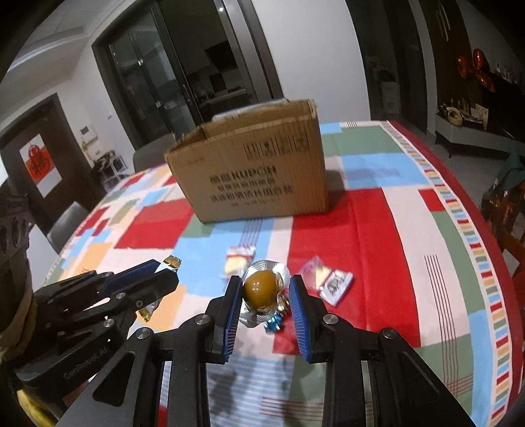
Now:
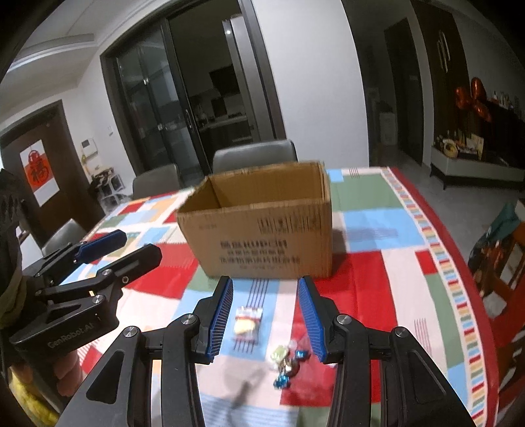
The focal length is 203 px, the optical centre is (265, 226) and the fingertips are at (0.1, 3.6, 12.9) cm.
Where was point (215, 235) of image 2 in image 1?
[204, 169]
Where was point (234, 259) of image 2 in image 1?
[225, 196]
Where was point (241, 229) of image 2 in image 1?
[229, 158]
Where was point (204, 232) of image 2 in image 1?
[193, 168]
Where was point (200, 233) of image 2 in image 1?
[190, 170]
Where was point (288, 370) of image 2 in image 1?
[280, 309]
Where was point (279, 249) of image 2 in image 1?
[268, 177]
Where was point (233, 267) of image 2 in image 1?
[225, 206]
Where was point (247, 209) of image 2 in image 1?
[232, 134]
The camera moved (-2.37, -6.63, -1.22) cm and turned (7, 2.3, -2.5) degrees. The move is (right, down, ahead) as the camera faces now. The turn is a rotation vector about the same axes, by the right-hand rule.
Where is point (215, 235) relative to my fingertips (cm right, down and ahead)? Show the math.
In image 1: (204, 169)
Lens distortion: too large to triangulate
Estimated depth ≈ 29.7 cm
Right of the camera = (x - centre x) · depth / focal length = (215 - 265) · 29.7 / 203 = -7.3 cm
Down from the camera = (y - centre y) · depth / focal length = (235 - 226) · 29.7 / 203 = 1.3 cm
From the fingertips = (right, down, depth) - fingertips = (-7.3, 1.3, 29.7) - (0.1, 3.6, 12.9) = (-7.4, -2.3, 16.8) cm
Is that point where the fingertips would close? no
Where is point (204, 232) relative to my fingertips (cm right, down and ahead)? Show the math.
In image 1: (193, 168)
Lens distortion: too large to triangulate
Estimated depth ≈ 29.9 cm
Right of the camera ≈ -9.2 cm
Down from the camera ≈ 1.0 cm
From the fingertips = (right, down, depth) - fingertips = (-9.2, 1.0, 29.9) - (0.1, 3.6, 12.9) = (-9.3, -2.6, 17.0) cm
Is that point where the fingertips would close? no
